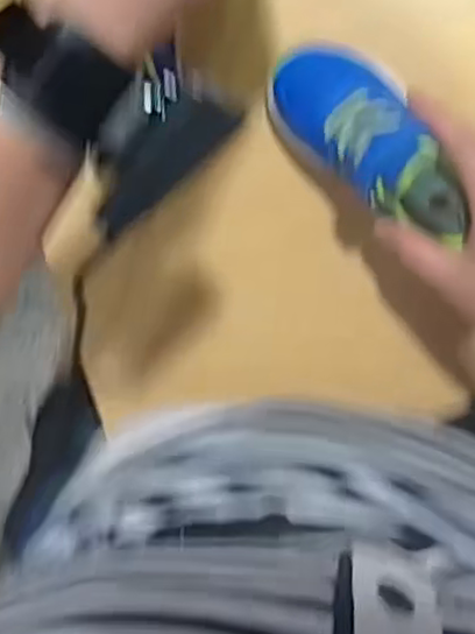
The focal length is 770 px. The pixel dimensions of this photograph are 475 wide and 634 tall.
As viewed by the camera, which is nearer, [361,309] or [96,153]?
[96,153]

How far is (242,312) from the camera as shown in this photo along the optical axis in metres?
0.539

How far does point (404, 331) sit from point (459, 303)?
86 millimetres

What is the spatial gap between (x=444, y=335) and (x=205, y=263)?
16.7 cm

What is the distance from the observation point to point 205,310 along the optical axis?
537 mm

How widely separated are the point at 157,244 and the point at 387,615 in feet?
1.145

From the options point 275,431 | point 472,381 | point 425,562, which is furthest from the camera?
point 472,381

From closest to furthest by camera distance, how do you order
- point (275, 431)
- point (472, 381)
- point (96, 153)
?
point (96, 153), point (275, 431), point (472, 381)

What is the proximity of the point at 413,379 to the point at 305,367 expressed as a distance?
0.074 metres

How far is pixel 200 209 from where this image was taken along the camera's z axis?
20.52 inches

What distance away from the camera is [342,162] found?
17.41 inches

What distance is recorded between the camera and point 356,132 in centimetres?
43.1

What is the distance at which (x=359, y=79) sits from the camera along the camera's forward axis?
442 millimetres

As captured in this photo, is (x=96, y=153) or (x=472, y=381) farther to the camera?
(x=472, y=381)

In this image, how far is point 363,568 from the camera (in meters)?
0.229

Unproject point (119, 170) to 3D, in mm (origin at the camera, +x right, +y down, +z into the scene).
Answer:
(-45, -58, 305)

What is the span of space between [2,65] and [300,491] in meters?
0.218

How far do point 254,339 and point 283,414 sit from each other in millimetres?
112

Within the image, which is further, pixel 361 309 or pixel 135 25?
pixel 361 309

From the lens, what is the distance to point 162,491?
39.0 centimetres

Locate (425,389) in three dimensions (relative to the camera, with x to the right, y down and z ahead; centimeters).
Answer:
(12.7, 4.7, 52.1)

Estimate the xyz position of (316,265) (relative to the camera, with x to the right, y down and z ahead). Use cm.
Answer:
(5.5, -3.7, 52.9)

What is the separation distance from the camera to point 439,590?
23.1 centimetres
